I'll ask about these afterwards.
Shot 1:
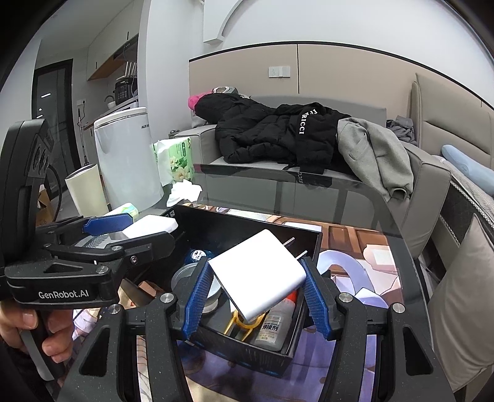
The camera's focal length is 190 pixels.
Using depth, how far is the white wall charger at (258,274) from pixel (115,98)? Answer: 212.1 cm
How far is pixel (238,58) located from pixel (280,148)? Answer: 110.3 cm
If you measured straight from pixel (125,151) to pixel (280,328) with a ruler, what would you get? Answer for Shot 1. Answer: 39.5 cm
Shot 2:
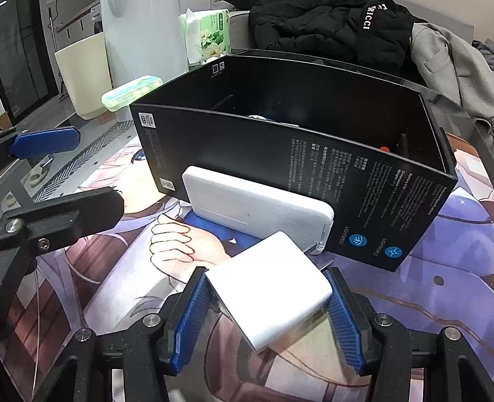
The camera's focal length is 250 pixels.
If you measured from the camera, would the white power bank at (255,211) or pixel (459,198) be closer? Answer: The white power bank at (255,211)
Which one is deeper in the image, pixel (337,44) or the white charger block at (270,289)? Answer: Pixel (337,44)
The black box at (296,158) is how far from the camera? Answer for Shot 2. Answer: 10.4 cm
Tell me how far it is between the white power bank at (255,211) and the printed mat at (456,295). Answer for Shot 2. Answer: 13.9 cm
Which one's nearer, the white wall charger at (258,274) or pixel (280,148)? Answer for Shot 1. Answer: The white wall charger at (258,274)
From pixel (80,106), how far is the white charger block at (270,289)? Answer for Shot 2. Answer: 39.5 cm
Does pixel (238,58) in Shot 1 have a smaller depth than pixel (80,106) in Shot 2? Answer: No
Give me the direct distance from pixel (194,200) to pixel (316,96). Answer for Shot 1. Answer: 120.8 cm
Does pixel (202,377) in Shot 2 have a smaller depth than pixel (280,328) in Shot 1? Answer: Yes
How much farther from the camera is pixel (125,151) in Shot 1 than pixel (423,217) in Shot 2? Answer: 20.9 cm
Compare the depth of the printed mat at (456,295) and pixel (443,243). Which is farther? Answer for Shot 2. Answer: Pixel (443,243)
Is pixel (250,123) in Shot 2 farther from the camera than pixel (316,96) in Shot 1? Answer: No
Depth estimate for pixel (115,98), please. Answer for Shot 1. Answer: 120.6 cm
